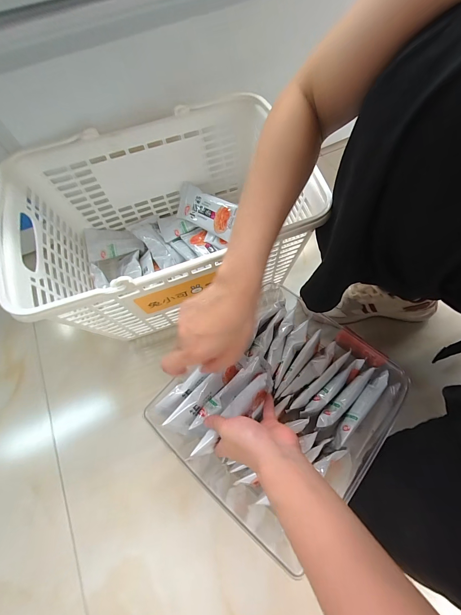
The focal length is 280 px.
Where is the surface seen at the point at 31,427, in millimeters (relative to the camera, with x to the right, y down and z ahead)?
(-353, 214, 525)

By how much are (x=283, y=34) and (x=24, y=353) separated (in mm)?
788

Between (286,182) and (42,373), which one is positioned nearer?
(286,182)

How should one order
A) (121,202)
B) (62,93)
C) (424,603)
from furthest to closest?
(121,202) > (62,93) > (424,603)

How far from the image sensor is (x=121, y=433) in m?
0.492

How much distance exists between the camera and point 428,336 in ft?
1.656

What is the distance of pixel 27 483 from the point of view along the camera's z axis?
0.473 meters

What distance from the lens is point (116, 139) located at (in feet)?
1.556

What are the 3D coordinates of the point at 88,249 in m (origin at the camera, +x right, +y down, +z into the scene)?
(-0.274, -0.114, 0.561)

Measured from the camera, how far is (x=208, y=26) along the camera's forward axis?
0.438 m

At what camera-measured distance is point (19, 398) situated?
563mm

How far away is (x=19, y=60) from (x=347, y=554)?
0.669 m

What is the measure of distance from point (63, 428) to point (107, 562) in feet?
0.686

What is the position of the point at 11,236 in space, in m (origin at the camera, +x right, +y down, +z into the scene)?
(-0.296, -0.097, 0.399)

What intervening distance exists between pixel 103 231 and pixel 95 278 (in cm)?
11.8

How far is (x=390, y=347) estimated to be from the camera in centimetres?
52.1

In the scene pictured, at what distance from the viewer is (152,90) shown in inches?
18.00

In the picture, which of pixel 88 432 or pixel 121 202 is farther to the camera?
pixel 121 202

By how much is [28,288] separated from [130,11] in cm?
40.7

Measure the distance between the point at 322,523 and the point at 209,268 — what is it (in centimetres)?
29.8

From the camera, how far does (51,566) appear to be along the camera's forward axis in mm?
420

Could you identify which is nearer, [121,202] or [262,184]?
[262,184]

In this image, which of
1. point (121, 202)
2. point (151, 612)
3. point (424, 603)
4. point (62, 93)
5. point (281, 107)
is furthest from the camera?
point (121, 202)
